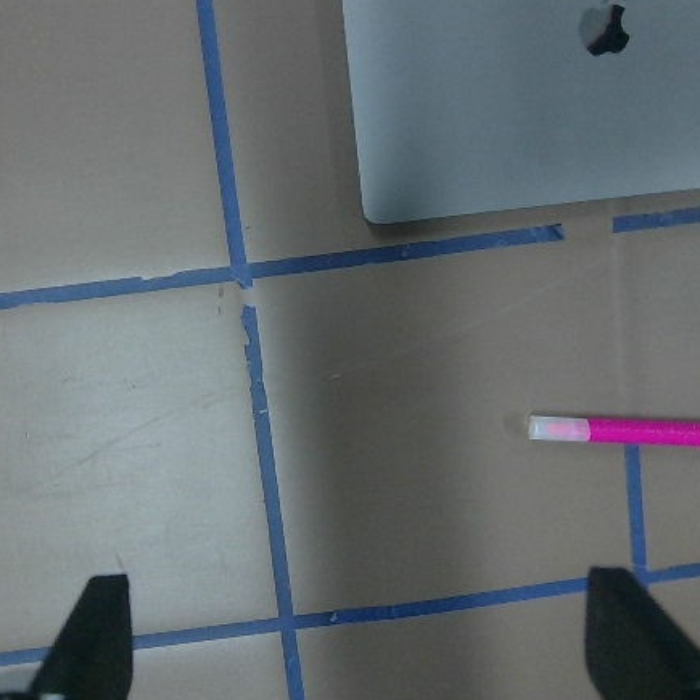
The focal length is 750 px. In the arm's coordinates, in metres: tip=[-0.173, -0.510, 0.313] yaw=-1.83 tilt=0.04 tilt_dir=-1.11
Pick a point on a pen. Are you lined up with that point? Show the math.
Pen: pixel (631, 433)
Spot straight below the gripper: (303, 366)
Offset right in the image ≈ 0.209 m
Offset up in the image ≈ -0.047 m
Image right, in the arm's axes = (cos(yaw), sin(yaw)) = (cos(-1.83), sin(-1.83)) = (-0.256, -0.967)
Image up, in the arm's axes = (-sin(yaw), cos(yaw)) = (0.967, -0.256)
Move = offset right × image right + offset up × image up = 0.209 × (-0.256, -0.967) + (-0.047) × (0.967, -0.256) = (-0.099, -0.190) m
Target = tip + move = (-0.173, -0.510) + (-0.099, -0.190) = (-0.272, -0.700) m
Distance to move = √((-0.099)² + (-0.190)²) = 0.214 m
Lined up (within 0.02 m)? 0.214 ≥ 0.02, so no
